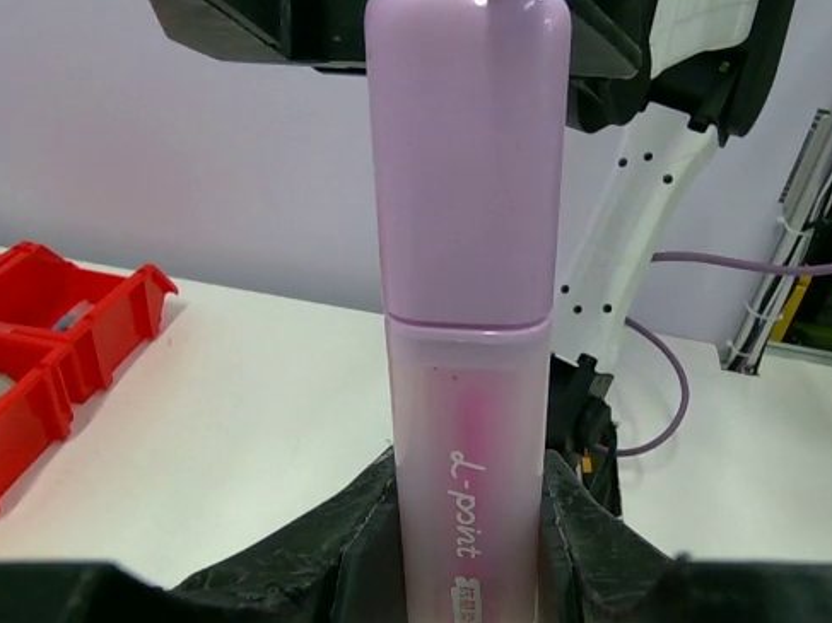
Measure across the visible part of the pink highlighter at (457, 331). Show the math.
True size ≈ 2.4 cm
Endpoints: (386, 331), (549, 331)
Size in the image = 549 - 386 = 163 px
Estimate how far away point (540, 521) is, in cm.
10.7
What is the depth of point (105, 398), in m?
0.606
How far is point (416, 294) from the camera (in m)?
0.094
